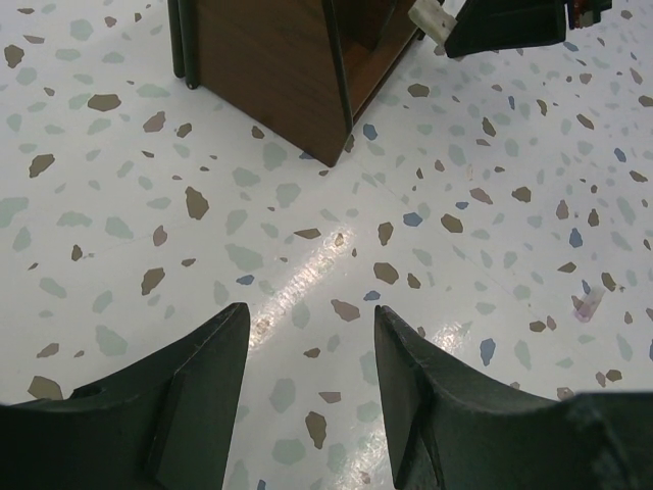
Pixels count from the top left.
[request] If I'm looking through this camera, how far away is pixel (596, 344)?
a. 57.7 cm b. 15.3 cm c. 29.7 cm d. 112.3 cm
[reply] c
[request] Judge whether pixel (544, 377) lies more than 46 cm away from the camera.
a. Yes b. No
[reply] b
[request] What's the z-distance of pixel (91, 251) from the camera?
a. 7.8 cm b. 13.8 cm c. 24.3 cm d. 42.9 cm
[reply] c
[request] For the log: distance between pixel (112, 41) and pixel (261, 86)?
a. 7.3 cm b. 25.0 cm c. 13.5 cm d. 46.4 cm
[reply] c
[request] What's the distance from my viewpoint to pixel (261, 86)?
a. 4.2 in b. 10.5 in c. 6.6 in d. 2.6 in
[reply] b
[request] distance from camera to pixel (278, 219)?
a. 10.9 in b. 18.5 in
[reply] a
